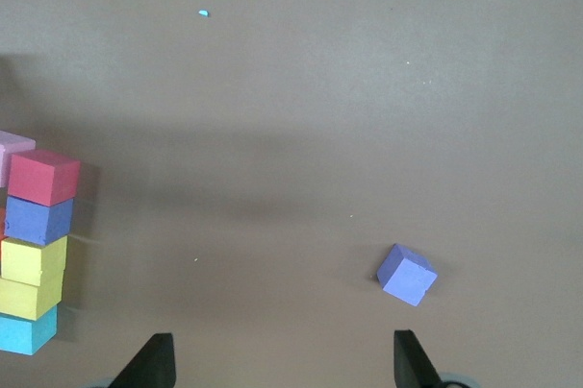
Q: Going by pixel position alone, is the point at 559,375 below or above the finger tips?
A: below
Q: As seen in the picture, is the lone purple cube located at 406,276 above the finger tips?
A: yes
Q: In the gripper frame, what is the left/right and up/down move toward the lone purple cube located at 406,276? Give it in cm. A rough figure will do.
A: right by 15 centimeters, down by 9 centimeters
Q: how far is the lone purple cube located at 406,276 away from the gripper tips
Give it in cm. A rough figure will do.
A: 40 centimeters
